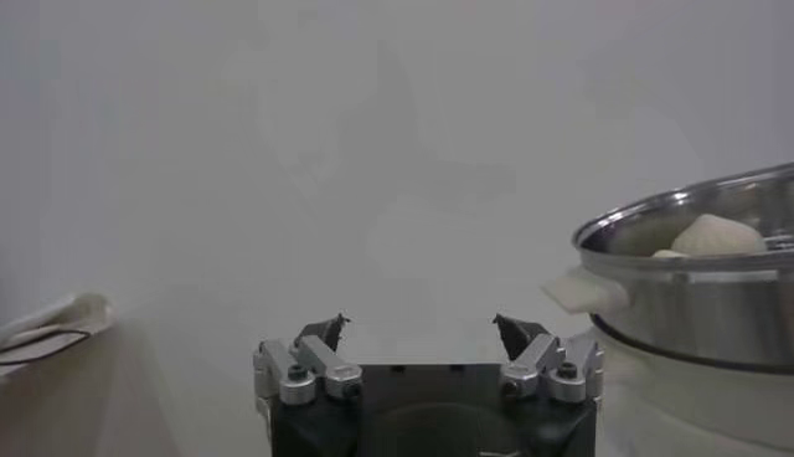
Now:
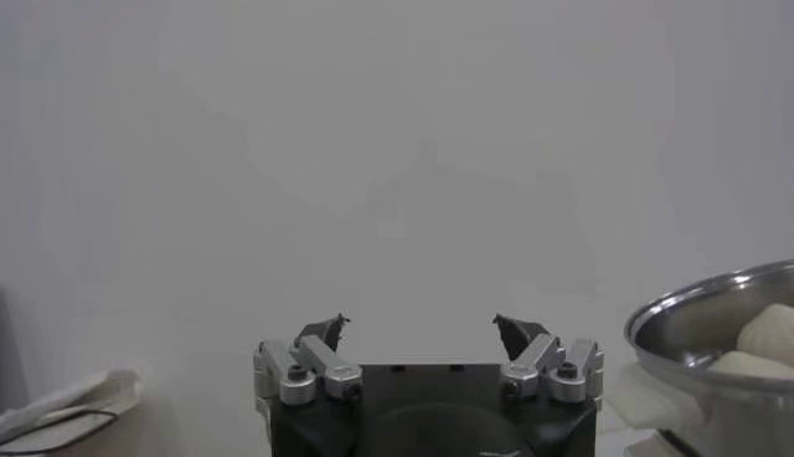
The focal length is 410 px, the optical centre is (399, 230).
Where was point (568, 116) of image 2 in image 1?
[536, 43]
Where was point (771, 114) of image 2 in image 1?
[726, 47]
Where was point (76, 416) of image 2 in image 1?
[49, 336]
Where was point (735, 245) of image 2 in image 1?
[683, 174]
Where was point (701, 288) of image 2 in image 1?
[645, 204]
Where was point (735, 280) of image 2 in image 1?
[674, 196]
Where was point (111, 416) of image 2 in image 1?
[84, 335]
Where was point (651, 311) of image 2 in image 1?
[599, 224]
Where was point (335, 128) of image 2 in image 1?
[302, 50]
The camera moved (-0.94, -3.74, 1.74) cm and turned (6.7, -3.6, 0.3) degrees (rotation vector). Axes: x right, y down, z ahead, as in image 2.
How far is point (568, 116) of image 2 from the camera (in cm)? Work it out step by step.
Match in image 1: (536, 43)
Lens distortion: small
Corrected for the turn = (536, 43) rotated by (-6.7, 3.6, -0.3) degrees = (558, 94)
Disparity in y = 94 − 116 = -22 px
Pixels from centre = 94 − 230 = -136 px
Depth = (focal length × move down − pixels from centre × move ahead) ÷ disparity = (410 × (-3.74) − (-136) × 1.74) ÷ (-22) = (-1533.4 − (-236.64)) ÷ (-22) = -1296.76 ÷ (-22) = 58.9 cm
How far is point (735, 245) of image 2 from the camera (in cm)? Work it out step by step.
Match in image 1: (683, 174)
Lens distortion: small
Corrected for the turn = (683, 174) rotated by (-6.7, 3.6, -0.3) degrees = (720, 219)
Disparity in y = 219 − 245 = -26 px
Pixels from centre = 219 − 230 = -11 px
Depth = (focal length × move down − pixels from centre × move ahead) ÷ disparity = (410 × (-3.74) − (-11) × 1.74) ÷ (-26) = (-1533.4 − (-19.14)) ÷ (-26) = -1514.26 ÷ (-26) = 58.2 cm
